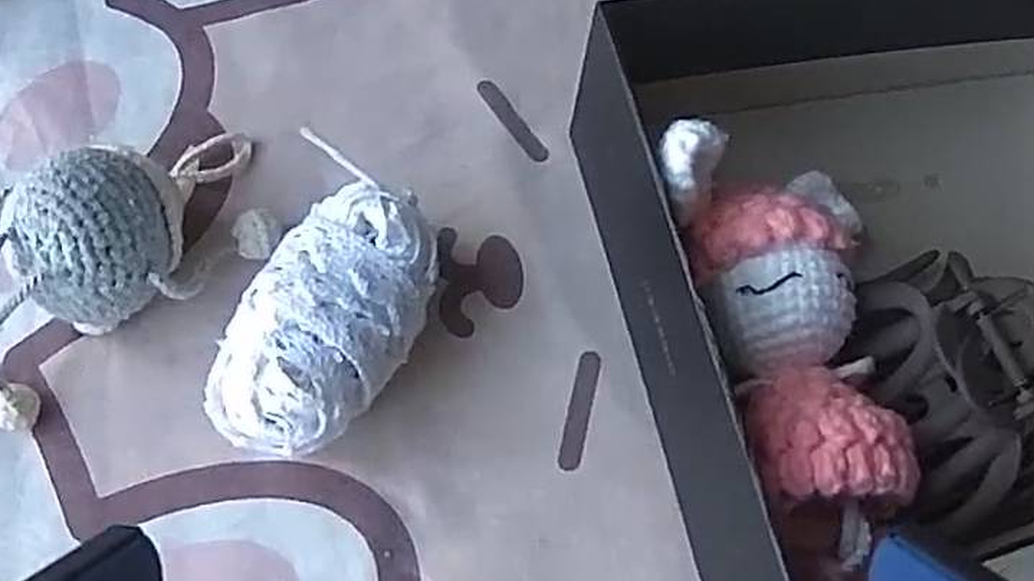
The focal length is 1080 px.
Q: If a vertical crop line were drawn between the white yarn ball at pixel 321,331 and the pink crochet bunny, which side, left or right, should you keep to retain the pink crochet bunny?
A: right
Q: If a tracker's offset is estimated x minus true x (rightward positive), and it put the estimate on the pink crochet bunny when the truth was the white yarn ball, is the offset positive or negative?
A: positive
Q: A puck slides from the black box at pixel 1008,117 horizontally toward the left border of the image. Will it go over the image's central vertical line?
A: yes
